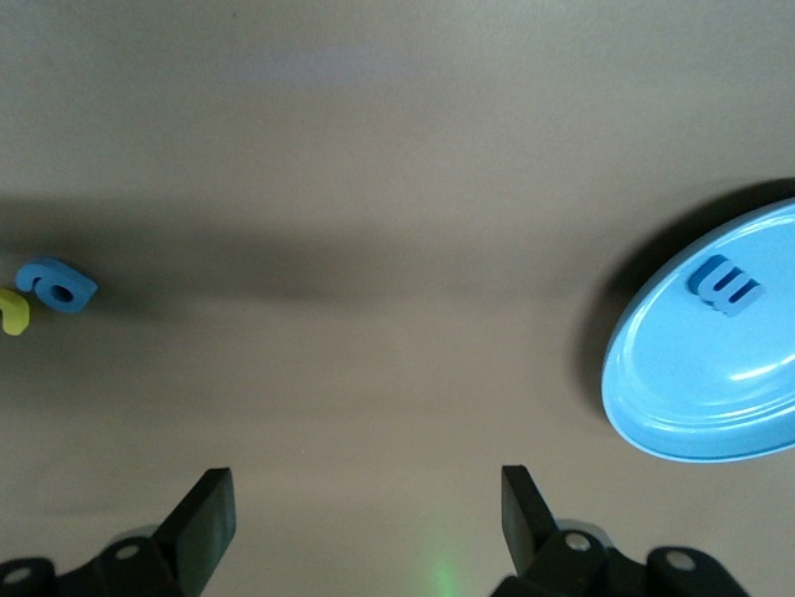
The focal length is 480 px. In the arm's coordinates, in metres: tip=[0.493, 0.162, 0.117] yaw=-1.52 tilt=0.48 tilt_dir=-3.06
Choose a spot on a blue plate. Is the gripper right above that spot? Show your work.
Blue plate: pixel (699, 372)
Spot straight below the gripper: (373, 286)
Offset right in the picture: about 0.208 m
Offset up in the picture: about -0.071 m
Picture right, in the arm's axes = (cos(yaw), sin(yaw)) = (cos(-1.52), sin(-1.52)) = (0.051, -0.999)
Picture up, in the arm's axes = (-sin(yaw), cos(yaw)) = (0.999, 0.051)
Move = offset right * picture right + offset up * picture up = 0.208 * (0.051, -0.999) + (-0.071) * (0.999, 0.051) = (-0.060, -0.211) m
Target = tip + move = (0.493, 0.162) + (-0.060, -0.211) = (0.433, -0.049) m
Distance to move = sqrt((-0.060)^2 + (-0.211)^2) = 0.219 m
Lined up (within 0.02 m)? 0.219 >= 0.02, so no
